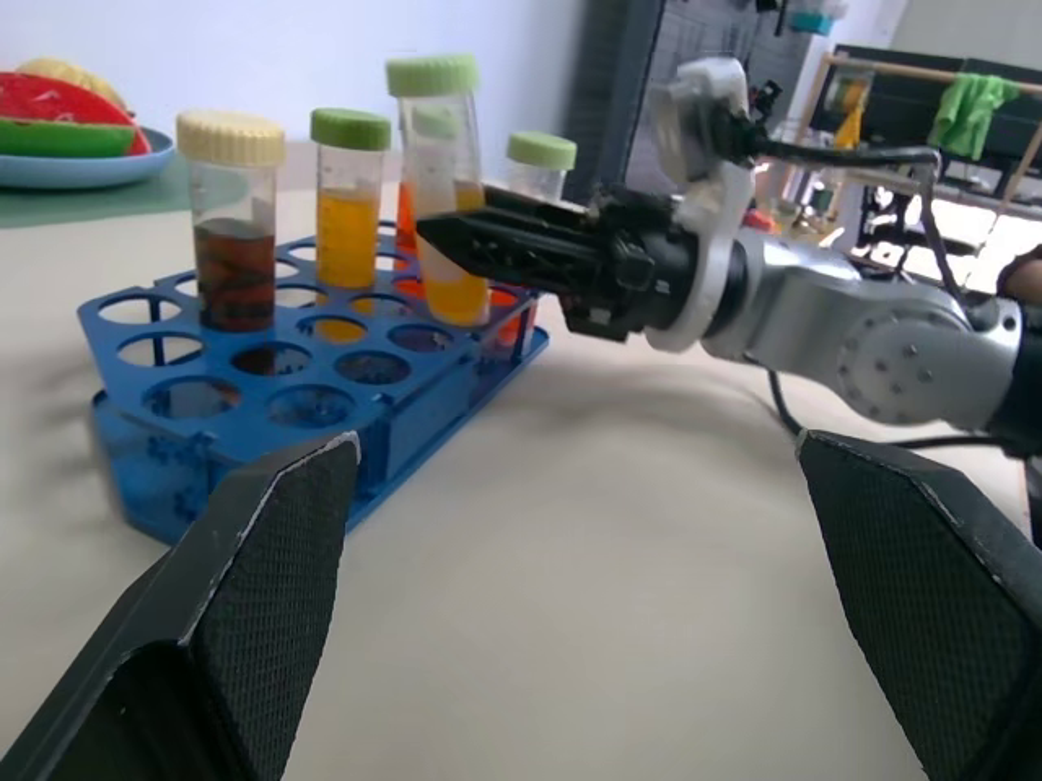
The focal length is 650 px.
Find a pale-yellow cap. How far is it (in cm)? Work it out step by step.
Pixel: (233, 139)
Opposite edges: (178, 139), (284, 139)
Size in the image = 284 - 178 = 106 px
True size ≈ 3.3 cm
Depth = focal length × true size / size in the image = 650 × 3.3 / 106 = 20.2 cm
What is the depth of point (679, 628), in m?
0.208
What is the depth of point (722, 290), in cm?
27.5
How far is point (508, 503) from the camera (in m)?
0.250
